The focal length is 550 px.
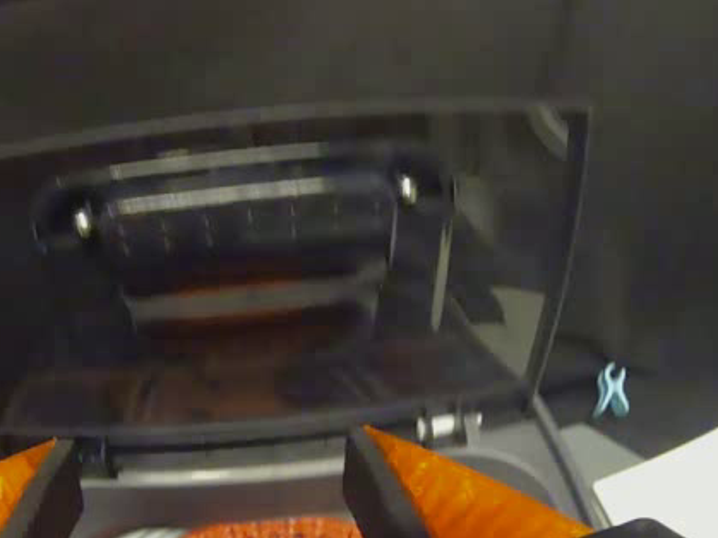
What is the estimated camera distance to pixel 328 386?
361 millimetres

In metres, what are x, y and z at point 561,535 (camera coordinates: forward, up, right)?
(0.099, -0.065, 0.048)

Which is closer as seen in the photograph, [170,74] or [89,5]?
[89,5]

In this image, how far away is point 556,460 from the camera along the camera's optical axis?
0.384m

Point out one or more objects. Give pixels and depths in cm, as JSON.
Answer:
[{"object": "top-loading washing machine", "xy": [192, 477], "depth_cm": 34.9}, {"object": "small pale clip", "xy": [610, 388], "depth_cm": 122.9}]

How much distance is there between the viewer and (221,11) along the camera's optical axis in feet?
1.826

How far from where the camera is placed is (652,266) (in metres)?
1.026

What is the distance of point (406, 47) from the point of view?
649 mm

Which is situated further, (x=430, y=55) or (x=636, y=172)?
(x=636, y=172)

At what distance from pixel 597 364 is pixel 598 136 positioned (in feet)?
2.153

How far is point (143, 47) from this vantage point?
554mm

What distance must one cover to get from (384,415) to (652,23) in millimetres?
809

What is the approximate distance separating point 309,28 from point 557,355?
93.8 centimetres

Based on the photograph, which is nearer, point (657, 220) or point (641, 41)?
point (641, 41)

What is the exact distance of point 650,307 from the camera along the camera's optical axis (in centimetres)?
110.1

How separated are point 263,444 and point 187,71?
1.588 ft

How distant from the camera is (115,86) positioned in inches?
22.55

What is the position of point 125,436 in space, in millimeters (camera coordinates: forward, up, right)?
(342, -137, -152)
